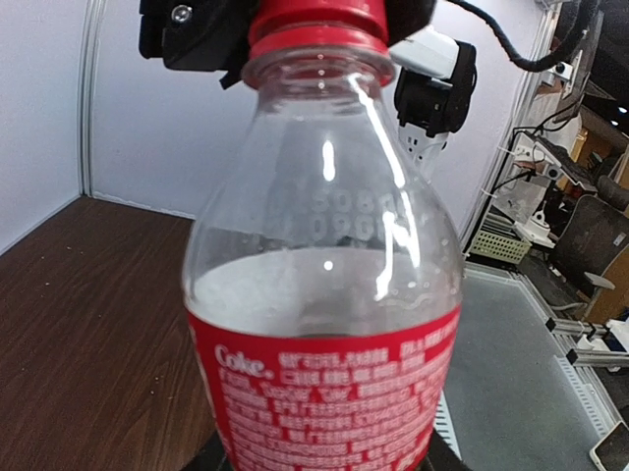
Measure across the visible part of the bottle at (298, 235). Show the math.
Physical size ≈ 5.4 cm
Endpoints: (191, 235), (455, 235)
Apparent size = 455 - 191 = 264 px
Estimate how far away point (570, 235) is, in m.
1.772
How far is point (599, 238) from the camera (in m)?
1.534
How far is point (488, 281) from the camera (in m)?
0.810
